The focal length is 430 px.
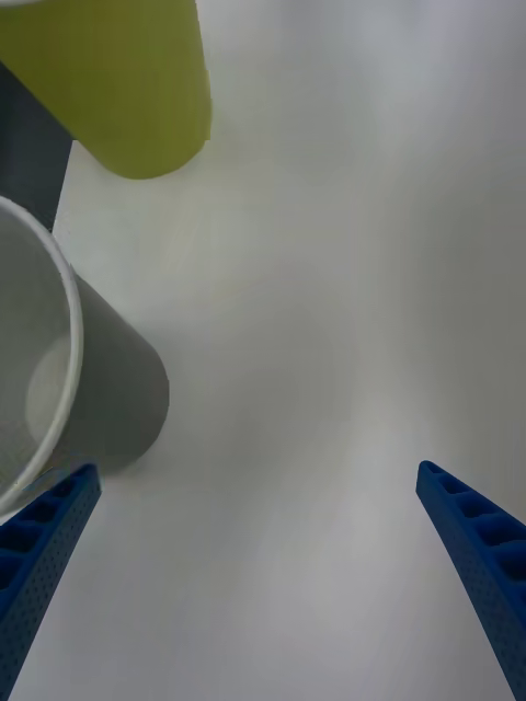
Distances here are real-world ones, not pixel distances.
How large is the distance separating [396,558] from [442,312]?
9.38 inches

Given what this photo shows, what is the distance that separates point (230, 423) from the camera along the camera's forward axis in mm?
431

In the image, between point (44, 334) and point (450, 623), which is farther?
point (44, 334)

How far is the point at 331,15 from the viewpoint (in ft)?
1.72

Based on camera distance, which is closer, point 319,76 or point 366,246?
point 366,246

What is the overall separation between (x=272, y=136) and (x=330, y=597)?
488mm

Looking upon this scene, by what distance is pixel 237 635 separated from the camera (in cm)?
38.9

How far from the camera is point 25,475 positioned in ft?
0.69

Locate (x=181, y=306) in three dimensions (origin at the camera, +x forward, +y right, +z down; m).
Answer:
(0.464, -0.086, -0.050)

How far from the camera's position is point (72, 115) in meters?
0.40

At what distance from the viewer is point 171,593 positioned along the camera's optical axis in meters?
0.40

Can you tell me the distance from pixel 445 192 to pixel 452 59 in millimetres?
172

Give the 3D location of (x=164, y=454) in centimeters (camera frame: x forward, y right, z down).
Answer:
(43.3, -9.7, 10.2)

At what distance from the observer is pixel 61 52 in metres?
0.31

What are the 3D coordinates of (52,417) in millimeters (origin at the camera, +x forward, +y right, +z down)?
(450, -220, 68)

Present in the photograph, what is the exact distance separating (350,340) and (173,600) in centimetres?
30.3

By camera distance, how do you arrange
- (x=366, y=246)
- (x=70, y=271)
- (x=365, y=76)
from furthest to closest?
(x=365, y=76)
(x=366, y=246)
(x=70, y=271)

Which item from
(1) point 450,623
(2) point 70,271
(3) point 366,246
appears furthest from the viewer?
(3) point 366,246

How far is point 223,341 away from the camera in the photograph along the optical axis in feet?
1.48

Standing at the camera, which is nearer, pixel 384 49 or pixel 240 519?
pixel 240 519

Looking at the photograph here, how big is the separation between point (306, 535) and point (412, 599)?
0.348 feet

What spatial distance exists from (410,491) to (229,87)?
1.639 ft

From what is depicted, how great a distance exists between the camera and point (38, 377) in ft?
1.52
